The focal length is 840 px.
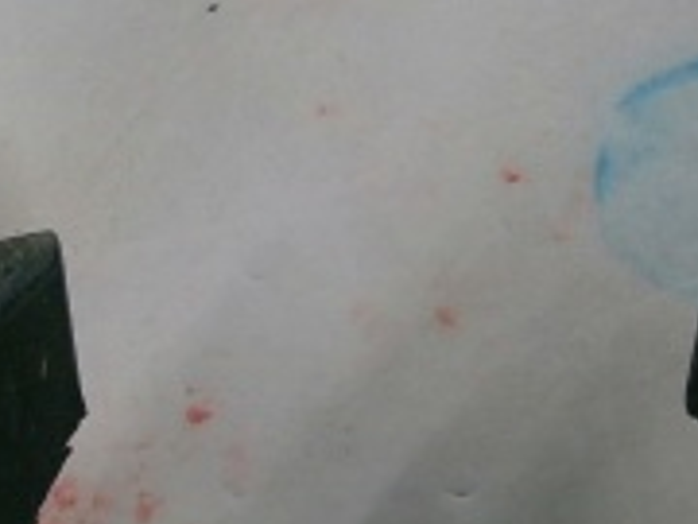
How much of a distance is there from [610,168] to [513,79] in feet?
0.090

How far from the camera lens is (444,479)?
0.417 ft

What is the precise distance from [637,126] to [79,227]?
0.357 ft

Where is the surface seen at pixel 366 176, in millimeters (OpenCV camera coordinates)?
(3, -16, 159)

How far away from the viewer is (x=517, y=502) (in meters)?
0.122

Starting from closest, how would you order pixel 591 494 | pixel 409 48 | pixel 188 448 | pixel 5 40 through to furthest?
pixel 591 494 → pixel 188 448 → pixel 409 48 → pixel 5 40

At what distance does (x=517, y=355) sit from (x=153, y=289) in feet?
0.228

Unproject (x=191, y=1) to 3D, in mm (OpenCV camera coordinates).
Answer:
(-36, -59, 197)

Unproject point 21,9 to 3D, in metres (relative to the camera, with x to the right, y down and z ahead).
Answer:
(-0.081, -0.062, 0.214)

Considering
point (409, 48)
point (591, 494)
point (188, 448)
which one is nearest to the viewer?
point (591, 494)

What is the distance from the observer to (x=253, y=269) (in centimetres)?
15.6

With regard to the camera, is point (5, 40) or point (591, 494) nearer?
point (591, 494)

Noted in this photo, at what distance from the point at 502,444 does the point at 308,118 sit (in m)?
0.077

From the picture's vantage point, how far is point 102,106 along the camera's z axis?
188 millimetres

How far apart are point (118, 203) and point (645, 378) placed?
0.350 ft

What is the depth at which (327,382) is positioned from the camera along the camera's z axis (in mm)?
140

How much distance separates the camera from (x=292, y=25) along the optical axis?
0.605 ft

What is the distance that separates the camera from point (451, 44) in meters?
0.170

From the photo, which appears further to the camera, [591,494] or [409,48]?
[409,48]

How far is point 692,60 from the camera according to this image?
15.3 centimetres

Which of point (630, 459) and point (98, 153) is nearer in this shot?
point (630, 459)

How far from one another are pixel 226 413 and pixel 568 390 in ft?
0.186

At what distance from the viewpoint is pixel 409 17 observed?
0.579ft
